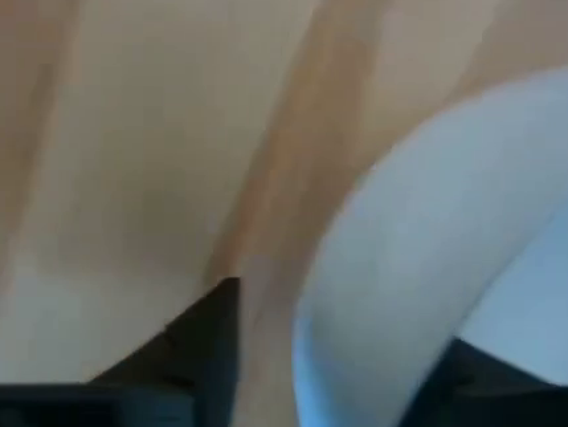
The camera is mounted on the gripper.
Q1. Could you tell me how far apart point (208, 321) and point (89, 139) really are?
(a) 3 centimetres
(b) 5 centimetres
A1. (b)

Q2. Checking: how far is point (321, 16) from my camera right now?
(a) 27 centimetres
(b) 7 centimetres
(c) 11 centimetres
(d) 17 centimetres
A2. (c)

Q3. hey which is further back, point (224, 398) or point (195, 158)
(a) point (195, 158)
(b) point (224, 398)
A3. (a)

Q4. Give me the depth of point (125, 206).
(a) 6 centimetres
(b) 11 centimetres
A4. (b)

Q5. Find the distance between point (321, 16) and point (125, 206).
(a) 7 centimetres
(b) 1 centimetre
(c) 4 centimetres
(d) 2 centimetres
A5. (a)

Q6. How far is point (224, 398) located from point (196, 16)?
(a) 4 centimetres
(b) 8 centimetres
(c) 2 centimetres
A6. (b)

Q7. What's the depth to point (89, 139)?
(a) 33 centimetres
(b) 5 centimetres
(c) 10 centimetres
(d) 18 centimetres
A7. (c)

